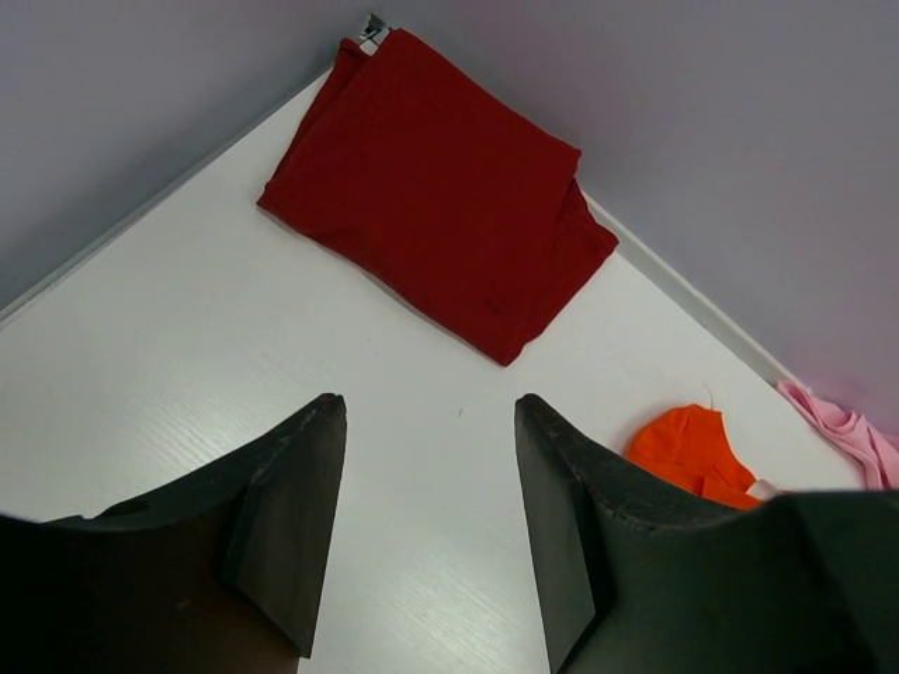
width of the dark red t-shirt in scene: 29.0 centimeters.
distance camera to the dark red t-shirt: 47.2 centimeters.
